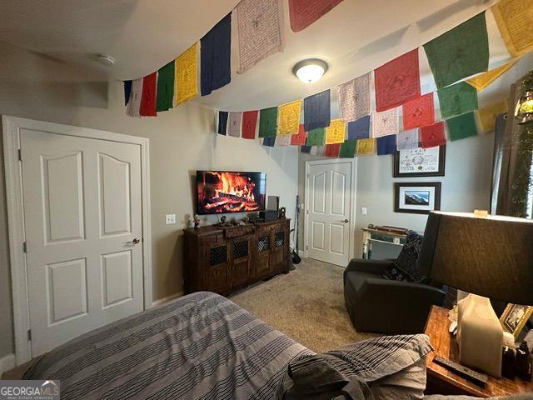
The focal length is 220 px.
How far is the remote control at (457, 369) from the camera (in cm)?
90.1
